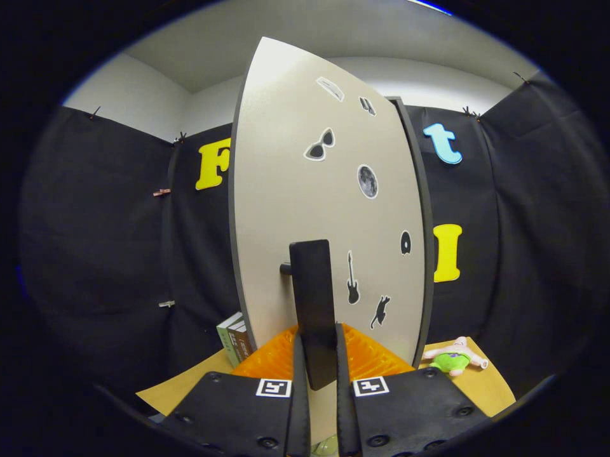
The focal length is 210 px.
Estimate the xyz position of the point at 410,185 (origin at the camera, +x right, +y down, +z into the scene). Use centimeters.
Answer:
(18.8, -9.2, 33.2)

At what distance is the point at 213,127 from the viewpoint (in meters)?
1.051

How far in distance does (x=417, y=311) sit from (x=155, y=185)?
54.06 inches

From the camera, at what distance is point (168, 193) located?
3.381 feet

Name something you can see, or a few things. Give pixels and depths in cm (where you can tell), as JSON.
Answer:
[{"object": "small stickers", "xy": [380, 311]}, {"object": "plush toy", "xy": [455, 359], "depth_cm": 38.5}, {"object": "books", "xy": [236, 339], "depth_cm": 57.3}, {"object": "handle", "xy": [312, 304]}, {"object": "cabinet door", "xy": [304, 209]}]

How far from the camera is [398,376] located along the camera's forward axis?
56 mm

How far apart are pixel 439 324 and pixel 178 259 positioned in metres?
1.460

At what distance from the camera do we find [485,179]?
0.738 m

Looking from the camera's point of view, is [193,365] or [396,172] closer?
[396,172]

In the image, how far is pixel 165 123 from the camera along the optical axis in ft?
3.484

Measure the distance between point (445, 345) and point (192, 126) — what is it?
2023 millimetres

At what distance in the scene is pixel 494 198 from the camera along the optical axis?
72.3cm

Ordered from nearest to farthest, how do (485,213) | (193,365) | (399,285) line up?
(399,285) < (485,213) < (193,365)

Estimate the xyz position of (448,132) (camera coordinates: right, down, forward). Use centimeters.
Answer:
(73.7, -59.9, 78.8)

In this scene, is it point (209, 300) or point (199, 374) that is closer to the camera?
point (199, 374)

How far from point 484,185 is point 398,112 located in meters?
0.786

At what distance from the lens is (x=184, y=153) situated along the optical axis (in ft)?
3.483

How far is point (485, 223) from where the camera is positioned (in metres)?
0.742
